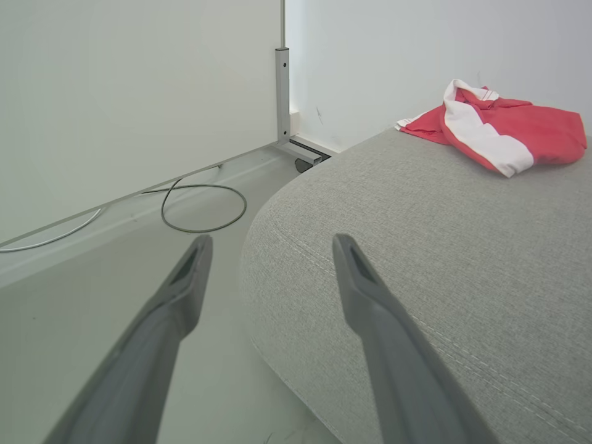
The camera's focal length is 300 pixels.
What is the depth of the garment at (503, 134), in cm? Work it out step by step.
Real span ≈ 19.5 cm
Edges: (425, 112), (582, 156)
Span in the image = sqrt((582 - 425)^2 + (156 - 112)^2) = 163 px
Distance = focal length * real span / span in the image = 300 * 19.5 / 163 = 35.9 cm
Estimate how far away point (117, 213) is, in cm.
79.1
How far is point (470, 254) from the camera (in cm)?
24.6
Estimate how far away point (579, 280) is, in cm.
21.3
